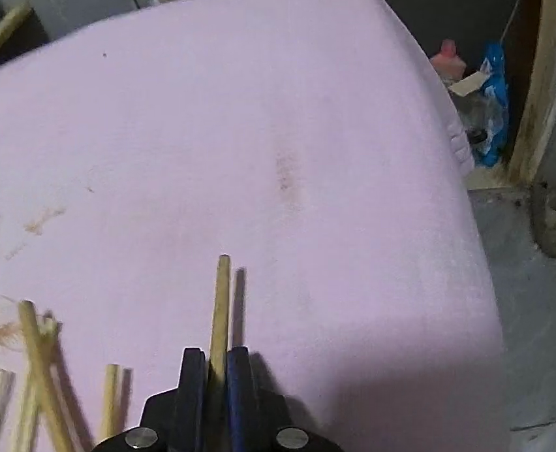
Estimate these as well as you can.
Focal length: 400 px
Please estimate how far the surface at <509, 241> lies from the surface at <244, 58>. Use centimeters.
About 90.6 centimeters
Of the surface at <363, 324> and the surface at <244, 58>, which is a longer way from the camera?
The surface at <244, 58>
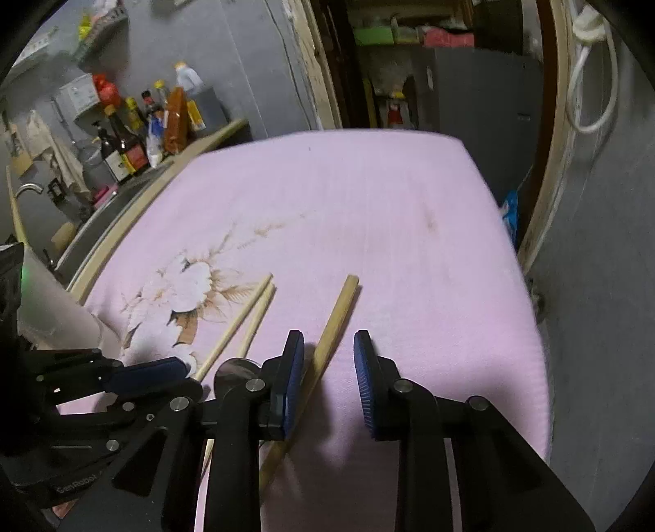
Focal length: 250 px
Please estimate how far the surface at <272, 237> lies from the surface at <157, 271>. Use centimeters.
About 13.4 centimeters
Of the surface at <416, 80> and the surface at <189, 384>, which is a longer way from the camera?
The surface at <416, 80>
